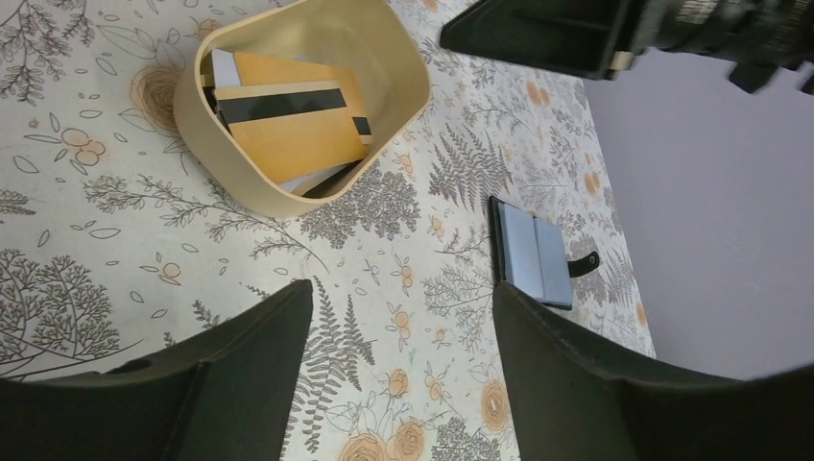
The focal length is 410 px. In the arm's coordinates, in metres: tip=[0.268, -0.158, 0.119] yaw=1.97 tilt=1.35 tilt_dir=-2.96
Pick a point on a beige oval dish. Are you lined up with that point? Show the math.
Beige oval dish: pixel (343, 33)
Going straight down, the gripper lands at: (260, 325)
Offset right in the image ≈ 0.028 m
Offset up in the image ≈ 0.228 m
Image right, in the arm's axes = (cos(yaw), sin(yaw)) = (cos(1.97), sin(1.97)) = (-0.389, 0.921)
Image up, in the arm's axes = (-sin(yaw), cos(yaw)) = (-0.921, -0.389)
Move = offset right × image right + offset up × image up = 0.028 × (-0.389, 0.921) + 0.228 × (-0.921, -0.389) = (-0.221, -0.063) m
Target = tip + move = (0.268, -0.158) + (-0.221, -0.063) = (0.047, -0.221) m
Distance to move = √((-0.221)² + (-0.063)²) = 0.230 m
Lined up (within 0.02 m)? 0.230 ≥ 0.02, so no
